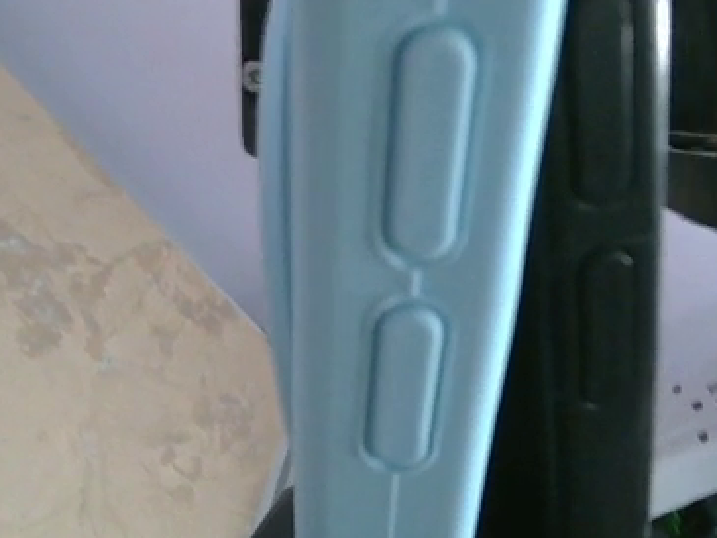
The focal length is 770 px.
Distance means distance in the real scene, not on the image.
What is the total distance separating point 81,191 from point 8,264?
12.9 centimetres

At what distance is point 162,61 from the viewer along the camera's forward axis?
0.691 metres

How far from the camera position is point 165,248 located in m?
0.675

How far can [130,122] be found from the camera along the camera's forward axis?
71.6 centimetres

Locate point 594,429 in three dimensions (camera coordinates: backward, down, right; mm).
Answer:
(-61, 13, 19)

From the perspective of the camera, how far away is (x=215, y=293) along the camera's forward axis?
698 mm

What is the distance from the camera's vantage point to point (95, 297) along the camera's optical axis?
56.2cm

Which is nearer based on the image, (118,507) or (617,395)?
(617,395)

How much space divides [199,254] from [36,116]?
0.680ft

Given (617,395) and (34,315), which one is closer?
(617,395)

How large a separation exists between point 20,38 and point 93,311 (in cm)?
30.1

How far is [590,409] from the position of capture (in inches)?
2.39

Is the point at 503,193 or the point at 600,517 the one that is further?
the point at 600,517

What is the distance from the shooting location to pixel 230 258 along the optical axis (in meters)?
0.770

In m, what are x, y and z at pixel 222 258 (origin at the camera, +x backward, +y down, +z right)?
(-0.771, -0.011, -0.136)

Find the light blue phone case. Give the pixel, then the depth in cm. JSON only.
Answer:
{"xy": [413, 177], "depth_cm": 4.2}

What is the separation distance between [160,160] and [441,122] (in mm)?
723

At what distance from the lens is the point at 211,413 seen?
0.592m
